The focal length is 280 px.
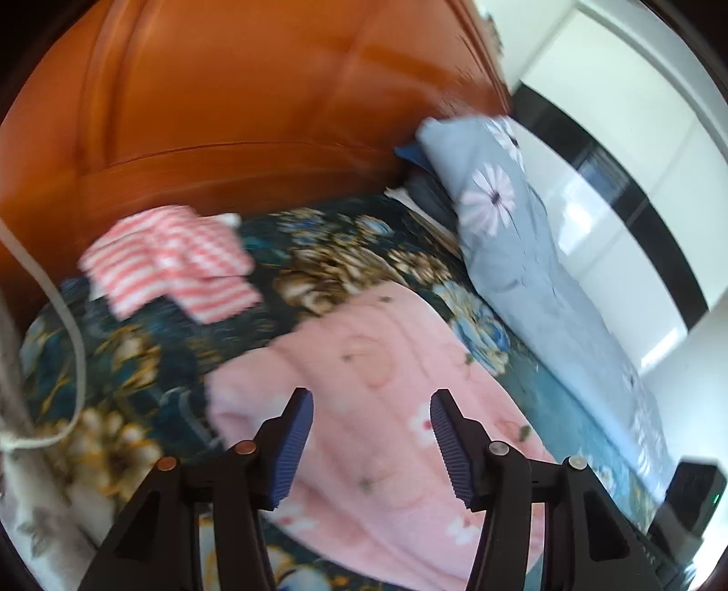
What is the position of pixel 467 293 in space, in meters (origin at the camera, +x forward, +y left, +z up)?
(0.535, -0.198, 0.048)

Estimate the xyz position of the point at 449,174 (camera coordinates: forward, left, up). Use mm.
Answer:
(443, -146, 260)

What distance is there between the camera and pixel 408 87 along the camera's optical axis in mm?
370

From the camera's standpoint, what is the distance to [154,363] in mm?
175

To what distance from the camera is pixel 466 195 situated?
44.4cm

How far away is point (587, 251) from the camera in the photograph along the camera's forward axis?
1.33 meters

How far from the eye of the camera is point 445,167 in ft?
1.44

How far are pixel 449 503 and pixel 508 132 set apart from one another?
76.2 cm

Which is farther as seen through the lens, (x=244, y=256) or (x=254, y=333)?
(x=244, y=256)

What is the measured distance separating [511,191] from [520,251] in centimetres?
13.2

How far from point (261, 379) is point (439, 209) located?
0.53 meters

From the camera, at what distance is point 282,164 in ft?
1.11

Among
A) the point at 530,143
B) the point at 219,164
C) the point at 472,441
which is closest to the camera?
the point at 472,441

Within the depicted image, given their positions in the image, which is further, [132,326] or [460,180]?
[460,180]

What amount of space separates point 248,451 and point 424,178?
611 mm

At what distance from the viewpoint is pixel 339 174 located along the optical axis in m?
0.46

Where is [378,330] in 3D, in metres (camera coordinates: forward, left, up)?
(0.228, -0.008, -0.011)

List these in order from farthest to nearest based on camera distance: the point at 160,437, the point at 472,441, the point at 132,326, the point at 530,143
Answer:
the point at 530,143, the point at 132,326, the point at 160,437, the point at 472,441

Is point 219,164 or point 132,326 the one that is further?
point 219,164

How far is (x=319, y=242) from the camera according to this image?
40.1 centimetres

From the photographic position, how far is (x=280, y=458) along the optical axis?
0.07 m

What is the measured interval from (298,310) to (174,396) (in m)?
0.17

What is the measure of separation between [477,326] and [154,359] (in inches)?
19.14
